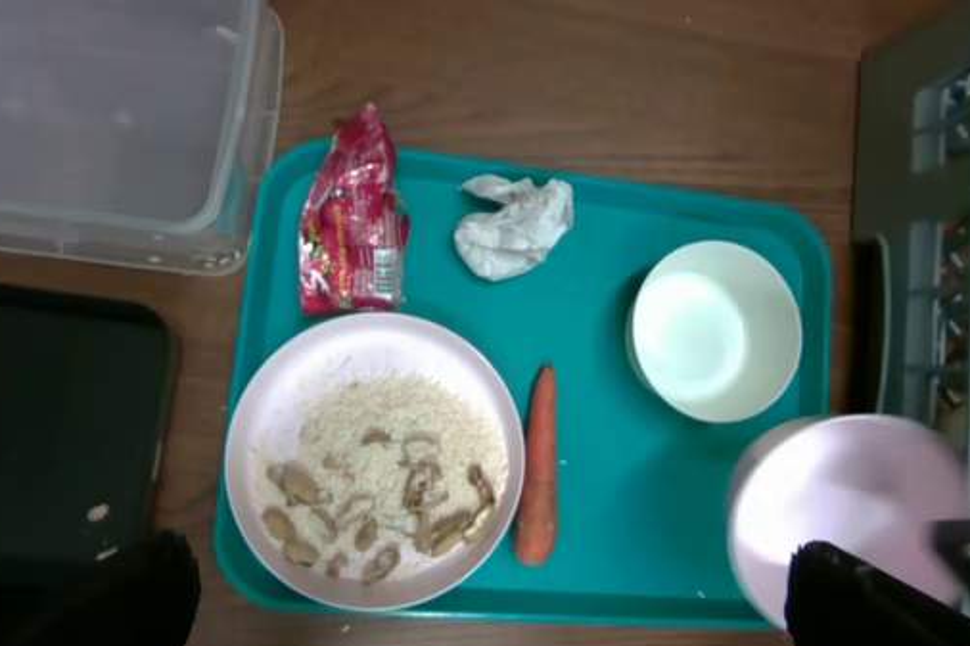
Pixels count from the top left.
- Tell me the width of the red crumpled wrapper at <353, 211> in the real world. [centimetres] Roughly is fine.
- My estimate is 6 cm.
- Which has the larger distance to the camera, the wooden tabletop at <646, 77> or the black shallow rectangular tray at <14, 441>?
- Looks like the wooden tabletop.
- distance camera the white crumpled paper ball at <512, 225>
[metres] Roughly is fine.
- 0.39 m from the camera.
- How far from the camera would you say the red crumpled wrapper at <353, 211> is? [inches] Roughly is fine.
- Somewhere near 16 in.
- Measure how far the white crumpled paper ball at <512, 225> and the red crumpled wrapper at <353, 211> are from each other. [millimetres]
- Just about 102 mm.
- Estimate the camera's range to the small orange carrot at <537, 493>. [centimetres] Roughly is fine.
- 40 cm from the camera.
